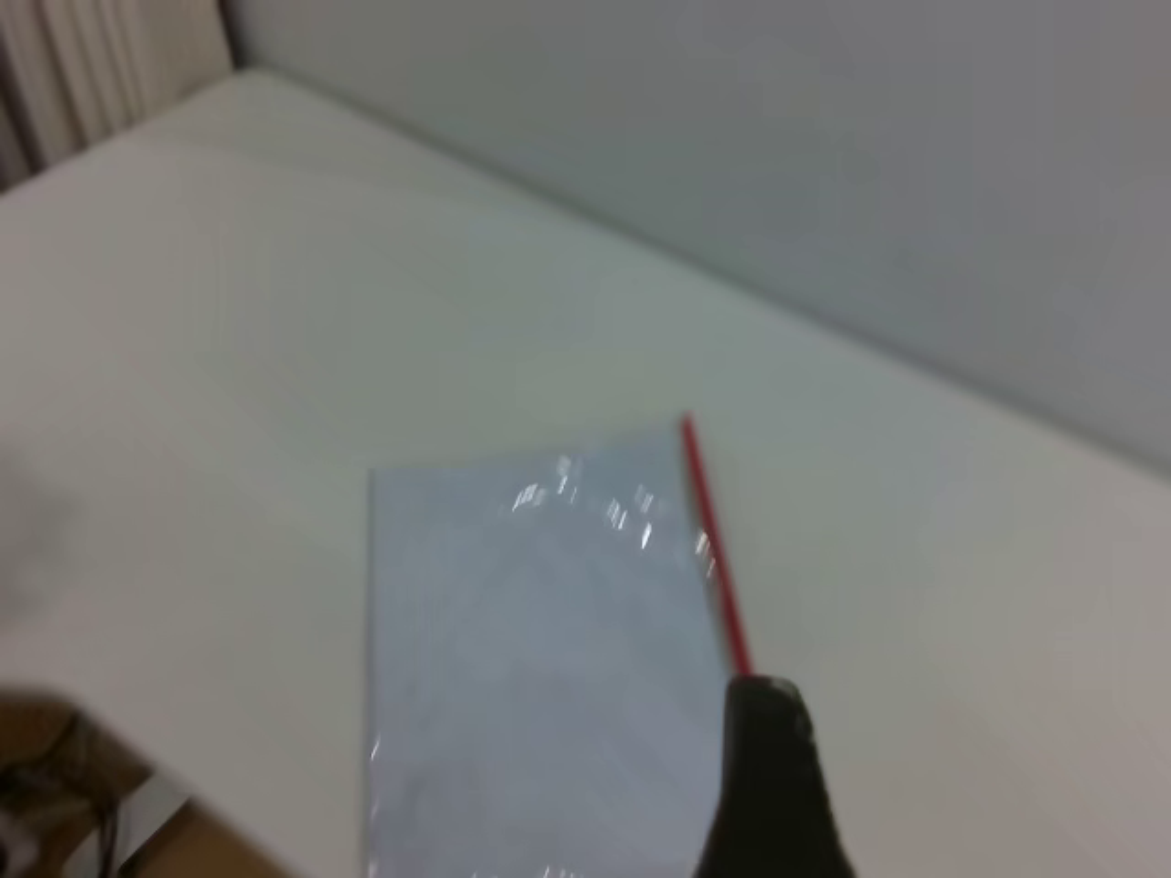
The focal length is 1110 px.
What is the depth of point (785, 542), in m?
0.748
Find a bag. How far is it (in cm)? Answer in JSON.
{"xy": [531, 642], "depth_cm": 68.9}
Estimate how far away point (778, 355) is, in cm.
87.3
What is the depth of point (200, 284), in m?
0.911
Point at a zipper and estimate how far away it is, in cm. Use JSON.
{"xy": [716, 549], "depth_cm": 73.9}
